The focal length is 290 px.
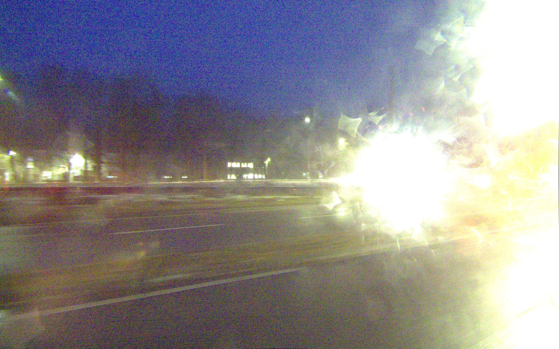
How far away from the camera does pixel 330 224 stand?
9.01 metres

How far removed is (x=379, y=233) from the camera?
23.1 ft

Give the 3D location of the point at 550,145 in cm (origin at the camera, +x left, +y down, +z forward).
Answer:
(-3570, -394, 3813)

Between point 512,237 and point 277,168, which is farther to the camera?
point 277,168

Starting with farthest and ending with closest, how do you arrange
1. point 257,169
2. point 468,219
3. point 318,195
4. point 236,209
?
1. point 257,169
2. point 318,195
3. point 236,209
4. point 468,219

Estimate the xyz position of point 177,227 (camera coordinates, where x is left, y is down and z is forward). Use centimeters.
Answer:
(305, 142, 838)

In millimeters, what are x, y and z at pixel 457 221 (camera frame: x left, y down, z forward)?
(-5518, 1354, 8995)

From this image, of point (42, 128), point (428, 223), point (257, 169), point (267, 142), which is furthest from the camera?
point (257, 169)

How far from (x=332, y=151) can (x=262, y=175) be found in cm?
2622

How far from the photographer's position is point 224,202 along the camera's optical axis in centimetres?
1319

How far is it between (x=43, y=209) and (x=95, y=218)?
1740mm

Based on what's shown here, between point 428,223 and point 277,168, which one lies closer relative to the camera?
point 428,223

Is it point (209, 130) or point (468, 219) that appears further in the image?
point (209, 130)

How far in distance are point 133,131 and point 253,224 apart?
142 ft

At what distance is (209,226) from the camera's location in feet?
27.5

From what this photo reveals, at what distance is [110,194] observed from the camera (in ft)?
45.4

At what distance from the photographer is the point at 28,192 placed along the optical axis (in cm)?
1433

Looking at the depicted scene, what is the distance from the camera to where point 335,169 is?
112 feet

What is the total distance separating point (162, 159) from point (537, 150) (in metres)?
53.7

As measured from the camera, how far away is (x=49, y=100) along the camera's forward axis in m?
39.0

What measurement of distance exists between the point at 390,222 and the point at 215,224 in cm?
541

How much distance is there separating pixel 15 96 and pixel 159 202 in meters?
41.4

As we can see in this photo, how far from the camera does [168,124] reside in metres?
58.4
